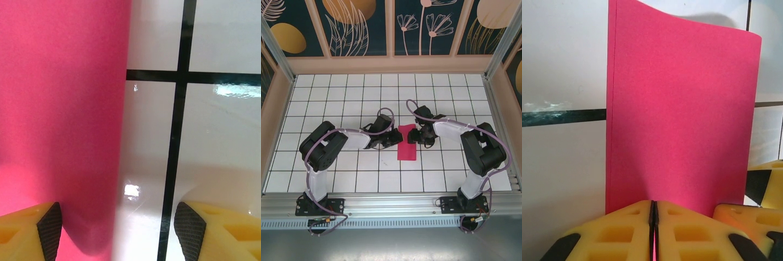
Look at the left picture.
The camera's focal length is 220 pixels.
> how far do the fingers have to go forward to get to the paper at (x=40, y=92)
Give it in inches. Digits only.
0.7
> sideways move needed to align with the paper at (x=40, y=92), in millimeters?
left 33
